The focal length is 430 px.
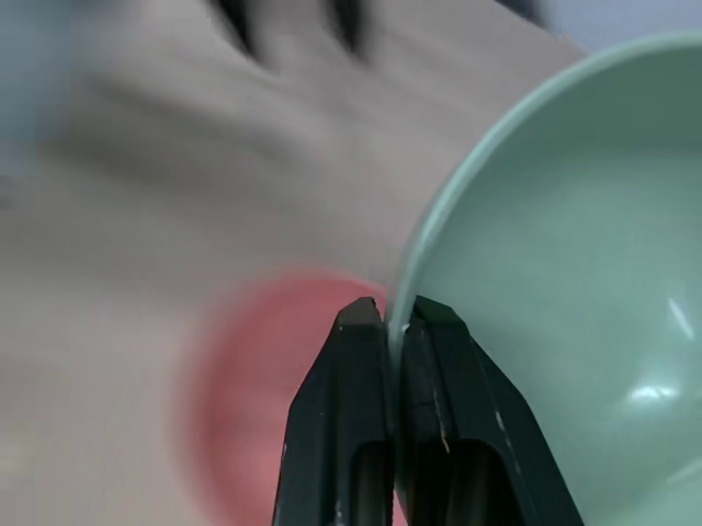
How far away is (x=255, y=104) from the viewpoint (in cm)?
31.9

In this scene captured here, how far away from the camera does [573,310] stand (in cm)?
11.8

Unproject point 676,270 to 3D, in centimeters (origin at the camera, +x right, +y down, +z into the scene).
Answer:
(9.3, 0.2, 12.0)

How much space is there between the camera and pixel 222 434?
220 millimetres

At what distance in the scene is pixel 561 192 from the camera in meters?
0.106

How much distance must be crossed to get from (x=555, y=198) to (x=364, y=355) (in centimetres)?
6.9

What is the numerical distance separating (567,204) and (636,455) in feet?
0.275

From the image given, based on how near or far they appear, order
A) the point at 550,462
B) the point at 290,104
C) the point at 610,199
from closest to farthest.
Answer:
the point at 550,462
the point at 610,199
the point at 290,104

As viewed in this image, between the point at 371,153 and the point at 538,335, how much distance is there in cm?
25.6

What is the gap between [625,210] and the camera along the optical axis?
0.114 metres

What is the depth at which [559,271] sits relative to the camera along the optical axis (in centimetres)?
11.4

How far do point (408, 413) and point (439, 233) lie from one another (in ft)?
0.100

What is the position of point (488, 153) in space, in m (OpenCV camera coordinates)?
(0.024, -0.018, 0.073)

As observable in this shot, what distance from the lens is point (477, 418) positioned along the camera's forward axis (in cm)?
6.1

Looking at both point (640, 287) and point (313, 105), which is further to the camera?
point (313, 105)

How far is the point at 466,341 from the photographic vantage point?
0.236ft

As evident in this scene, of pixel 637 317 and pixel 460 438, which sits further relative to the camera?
pixel 637 317

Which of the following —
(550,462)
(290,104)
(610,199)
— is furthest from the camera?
(290,104)

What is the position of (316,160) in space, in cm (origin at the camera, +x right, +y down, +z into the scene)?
(-2.1, -7.6, 32.2)

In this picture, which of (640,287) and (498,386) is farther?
(640,287)

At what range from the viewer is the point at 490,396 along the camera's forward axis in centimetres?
6.4

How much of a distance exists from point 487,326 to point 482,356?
1.54 inches
